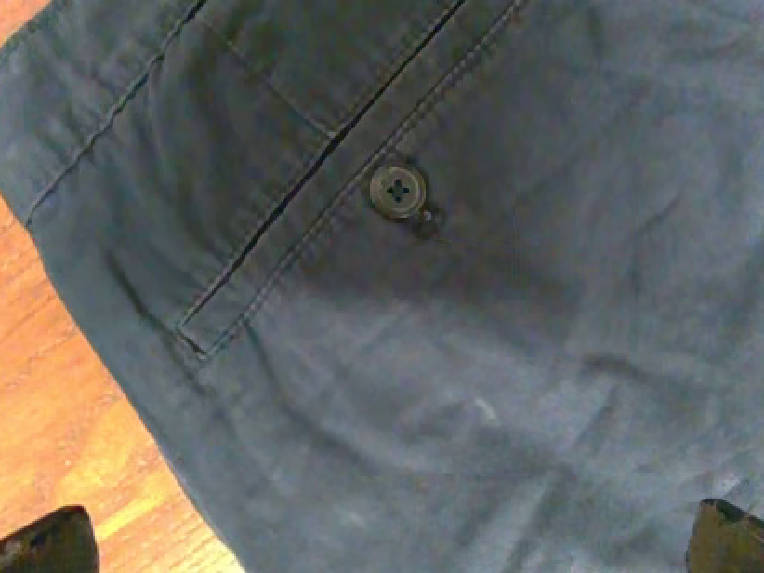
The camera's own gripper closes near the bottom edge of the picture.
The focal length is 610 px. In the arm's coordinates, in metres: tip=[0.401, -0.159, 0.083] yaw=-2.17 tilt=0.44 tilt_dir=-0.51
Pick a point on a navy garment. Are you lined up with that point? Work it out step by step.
Navy garment: at (452, 400)
Where the gripper would land: (398, 461)
Error right in the picture ≈ 0.015 m
Error up in the picture ≈ 0.017 m
Picture right, in the arm's axes = (cos(yaw), sin(yaw)) = (cos(-2.17), sin(-2.17)) = (-0.564, -0.826)
Picture up, in the arm's axes = (-sin(yaw), cos(yaw)) = (0.826, -0.564)
Move = error right × picture right + error up × picture up = 0.015 × (-0.564, -0.826) + 0.017 × (0.826, -0.564) = (0.006, -0.022) m
Goal = tip + move = (0.401, -0.159) + (0.006, -0.022) = (0.407, -0.181) m
Length of the move = √(0.006² + (-0.022)²) = 0.023 m
Lined up (within 0.02 m)? 0.023 ≥ 0.02, so no
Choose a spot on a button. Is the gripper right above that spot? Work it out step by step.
Button: at (398, 194)
Where the gripper would land: (398, 461)
Error right in the picture ≈ -0.001 m
Error up in the picture ≈ 0.073 m
Picture right, in the arm's axes = (cos(yaw), sin(yaw)) = (cos(-2.17), sin(-2.17)) = (-0.564, -0.826)
Picture up, in the arm's axes = (-sin(yaw), cos(yaw)) = (0.826, -0.564)
Move = error right × picture right + error up × picture up = -0.001 × (-0.564, -0.826) + 0.073 × (0.826, -0.564) = (0.061, -0.040) m
Goal = tip + move = (0.401, -0.159) + (0.061, -0.040) = (0.462, -0.199) m
Length of the move = √(0.061² + (-0.040)²) = 0.073 m
Lined up (within 0.02 m)? 0.073 ≥ 0.02, so no
